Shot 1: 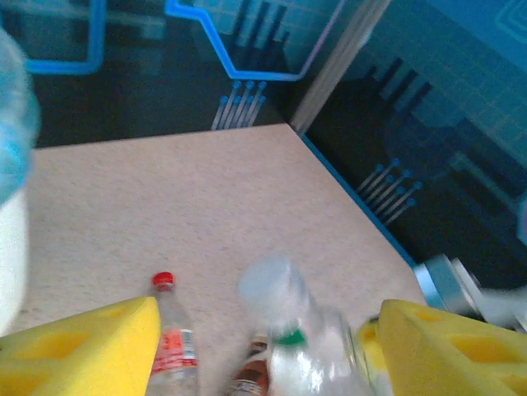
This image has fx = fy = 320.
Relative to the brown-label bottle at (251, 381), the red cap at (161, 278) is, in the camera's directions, 12.2 cm left, 11.4 cm up and 4.5 cm forward.
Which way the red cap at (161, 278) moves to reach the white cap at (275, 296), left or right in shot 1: right.
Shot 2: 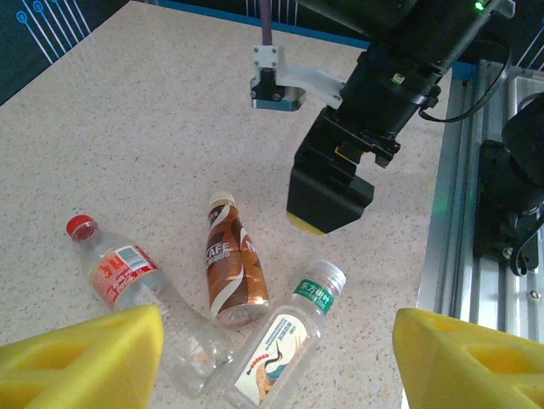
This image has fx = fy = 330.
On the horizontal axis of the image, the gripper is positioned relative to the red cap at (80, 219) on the right.
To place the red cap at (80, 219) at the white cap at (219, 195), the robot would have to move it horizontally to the right in the image.
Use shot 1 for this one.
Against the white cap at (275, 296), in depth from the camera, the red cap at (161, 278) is farther.
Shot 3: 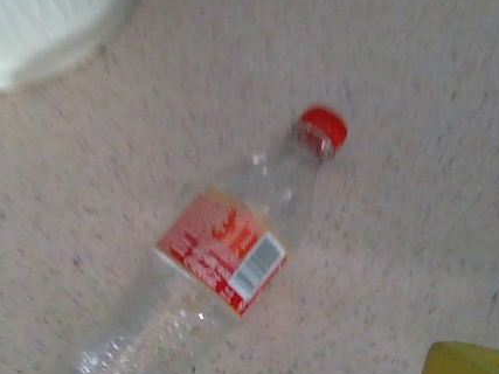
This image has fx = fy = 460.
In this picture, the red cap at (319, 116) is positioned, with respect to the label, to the right.
